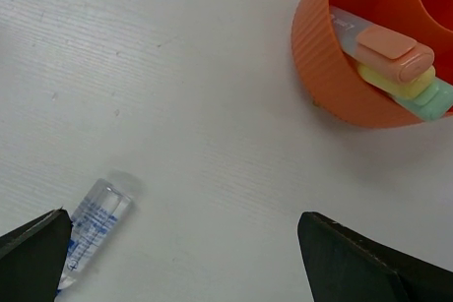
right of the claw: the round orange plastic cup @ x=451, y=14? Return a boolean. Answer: true
